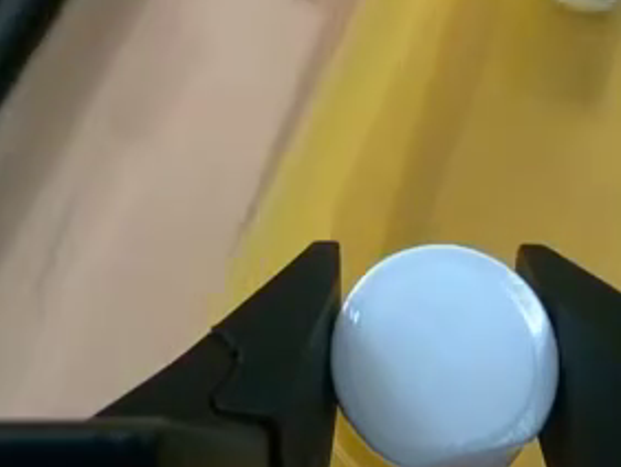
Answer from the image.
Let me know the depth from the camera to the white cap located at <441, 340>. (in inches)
About 3.3 inches from the camera.
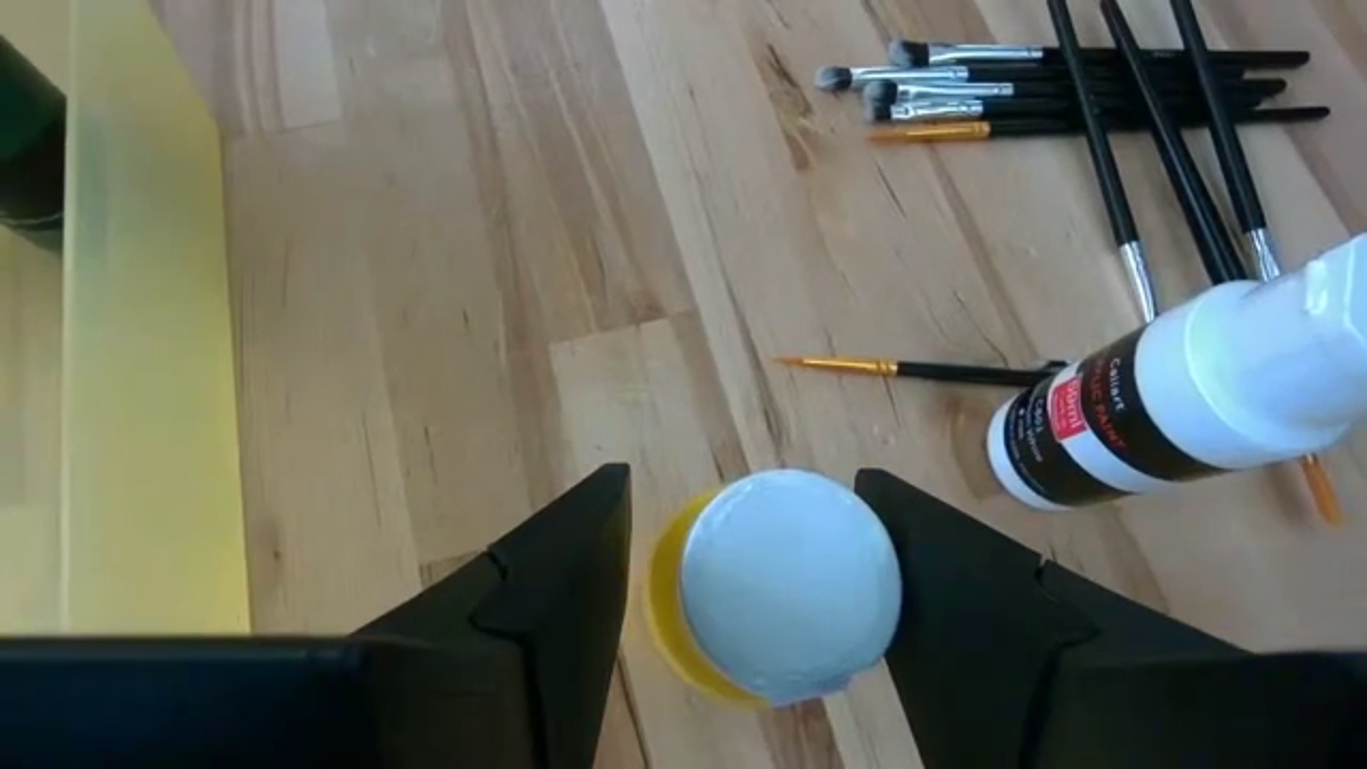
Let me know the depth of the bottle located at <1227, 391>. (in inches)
About 4.7 inches from the camera.
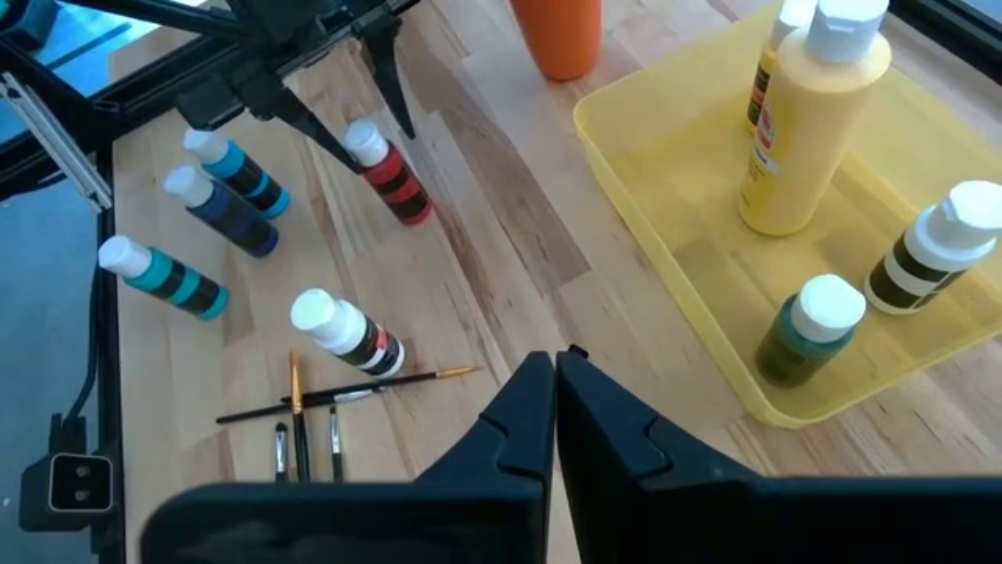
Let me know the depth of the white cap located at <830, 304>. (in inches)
About 9.0 inches from the camera.
